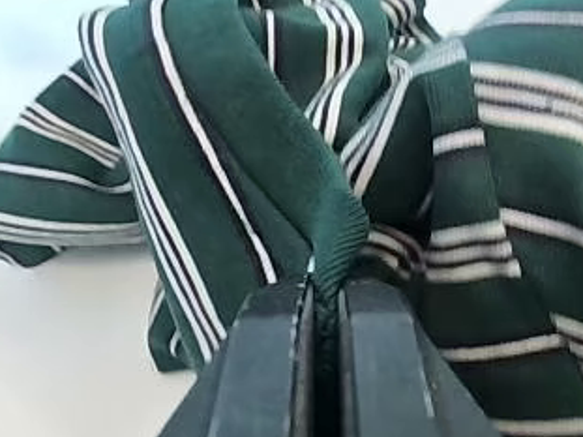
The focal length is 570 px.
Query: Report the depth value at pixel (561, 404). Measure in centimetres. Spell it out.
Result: Nine centimetres.
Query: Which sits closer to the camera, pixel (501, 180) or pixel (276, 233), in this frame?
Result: Pixel (501, 180).
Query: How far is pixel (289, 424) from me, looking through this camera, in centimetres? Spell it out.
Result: Six centimetres.
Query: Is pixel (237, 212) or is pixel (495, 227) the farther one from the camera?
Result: Pixel (237, 212).
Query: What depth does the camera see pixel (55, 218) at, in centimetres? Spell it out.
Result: Twenty centimetres.
